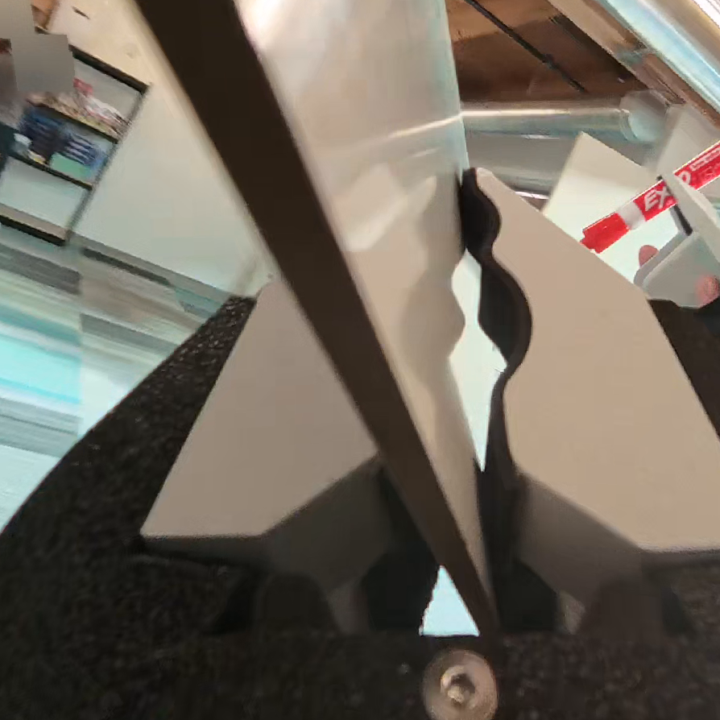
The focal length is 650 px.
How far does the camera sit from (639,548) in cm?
6.5

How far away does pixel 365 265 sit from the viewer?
0.056 meters

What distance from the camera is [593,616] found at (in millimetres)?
61

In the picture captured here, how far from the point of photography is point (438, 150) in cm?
10.4

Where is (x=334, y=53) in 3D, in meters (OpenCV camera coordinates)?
(-0.002, -0.028, 0.055)

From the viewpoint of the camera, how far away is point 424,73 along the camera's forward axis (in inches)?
3.79

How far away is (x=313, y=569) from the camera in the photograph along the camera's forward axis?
0.238 ft

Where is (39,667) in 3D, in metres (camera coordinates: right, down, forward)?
(-0.025, 0.024, 0.065)

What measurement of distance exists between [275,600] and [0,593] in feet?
0.084

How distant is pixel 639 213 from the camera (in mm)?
366

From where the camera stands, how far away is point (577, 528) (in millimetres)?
68

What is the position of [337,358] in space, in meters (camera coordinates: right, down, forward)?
(-0.001, -0.001, 0.060)

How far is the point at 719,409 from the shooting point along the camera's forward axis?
0.075 metres
